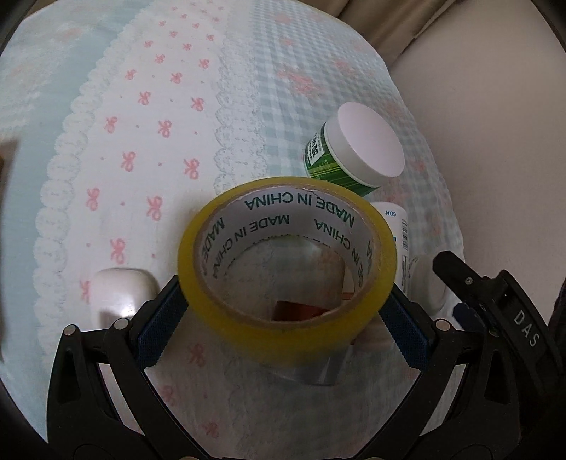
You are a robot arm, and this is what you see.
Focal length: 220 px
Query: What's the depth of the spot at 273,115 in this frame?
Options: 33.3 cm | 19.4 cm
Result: 19.4 cm
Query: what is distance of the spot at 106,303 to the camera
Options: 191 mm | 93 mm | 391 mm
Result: 93 mm
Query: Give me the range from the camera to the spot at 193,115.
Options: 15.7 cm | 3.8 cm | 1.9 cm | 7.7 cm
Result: 15.7 cm
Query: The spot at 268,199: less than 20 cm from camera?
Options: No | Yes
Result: Yes
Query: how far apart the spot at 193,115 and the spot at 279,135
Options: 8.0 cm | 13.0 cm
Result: 8.0 cm
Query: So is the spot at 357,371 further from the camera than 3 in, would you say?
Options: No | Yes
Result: Yes
